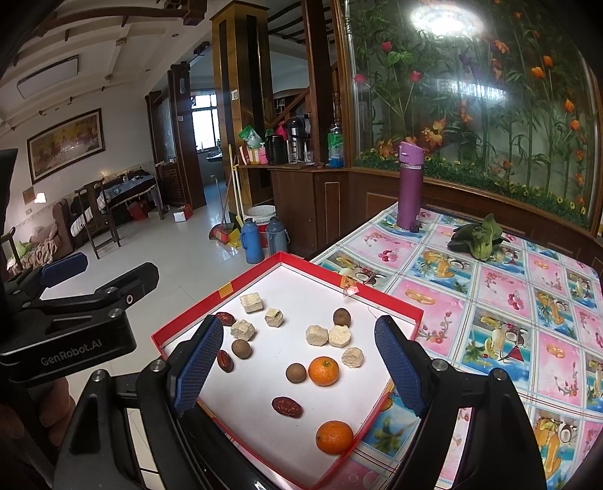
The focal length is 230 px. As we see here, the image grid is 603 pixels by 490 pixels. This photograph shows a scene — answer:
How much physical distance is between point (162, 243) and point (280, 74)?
461.8 centimetres

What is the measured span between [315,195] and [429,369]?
1.545 meters

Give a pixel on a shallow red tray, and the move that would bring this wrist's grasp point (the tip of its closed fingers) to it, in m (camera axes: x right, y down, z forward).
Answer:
(381, 299), offset (0.116, 0.026, 0.182)

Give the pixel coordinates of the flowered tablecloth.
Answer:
(509, 302)

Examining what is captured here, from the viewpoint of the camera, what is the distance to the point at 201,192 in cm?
340.8

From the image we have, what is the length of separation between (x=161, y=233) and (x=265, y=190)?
1574 mm

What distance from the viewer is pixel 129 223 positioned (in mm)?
3207

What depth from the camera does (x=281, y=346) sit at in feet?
0.877

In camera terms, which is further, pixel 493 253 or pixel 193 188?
pixel 193 188

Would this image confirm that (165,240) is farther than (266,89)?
Yes

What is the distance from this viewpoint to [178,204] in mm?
3535

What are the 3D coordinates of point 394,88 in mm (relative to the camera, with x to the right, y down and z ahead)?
(580, -1008, 1054)

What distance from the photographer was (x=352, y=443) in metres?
0.147

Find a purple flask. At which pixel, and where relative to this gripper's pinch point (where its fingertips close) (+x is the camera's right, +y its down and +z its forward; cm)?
(410, 185), offset (26.9, -20.5, 37.0)

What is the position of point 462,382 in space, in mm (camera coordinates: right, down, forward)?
(61, 47, 60)

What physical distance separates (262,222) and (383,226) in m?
1.373

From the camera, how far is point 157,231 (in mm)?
2724

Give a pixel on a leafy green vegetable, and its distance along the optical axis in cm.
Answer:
[477,239], 38.8 cm

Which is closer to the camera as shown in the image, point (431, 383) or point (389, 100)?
point (431, 383)

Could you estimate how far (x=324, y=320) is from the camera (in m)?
0.304

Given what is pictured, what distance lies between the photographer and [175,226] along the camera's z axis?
2.814 m
